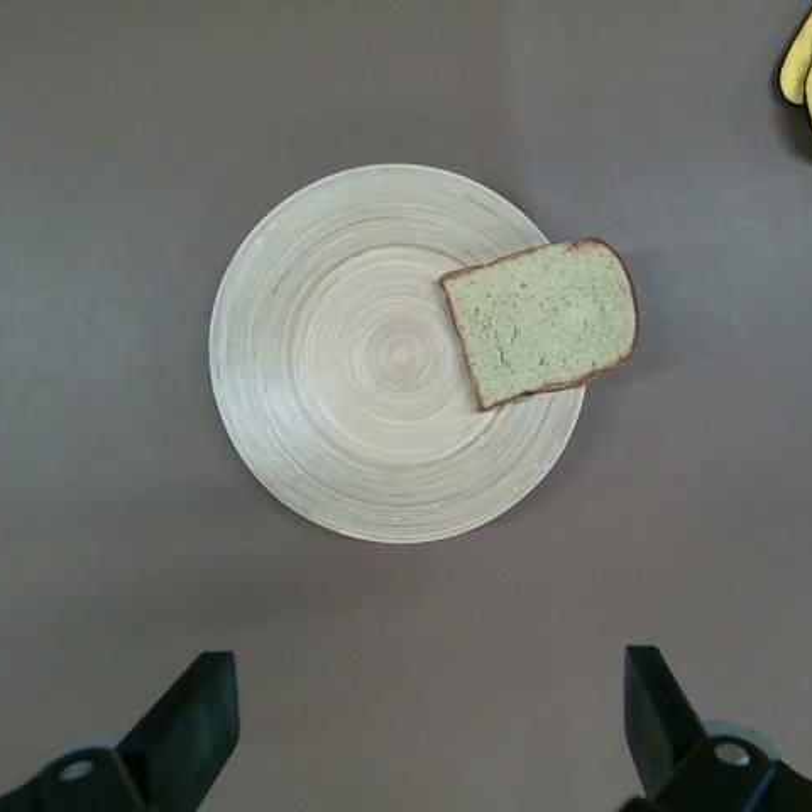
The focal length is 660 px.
State whether the plate located at <344, 364> appears left or right of the gripper.
Confirmed: left.
In the tool frame, what's the up/down move from the current aim to the plate located at <344, 364>?
A correction of 6.9 centimetres up.
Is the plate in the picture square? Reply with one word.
Round.
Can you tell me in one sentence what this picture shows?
A slice of bread rests partly over the edge of a round, pale plate on a grey surface, with two dark gripper fingers at the bottom and part of something yellow at the top right.
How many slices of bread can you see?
Just one slice.
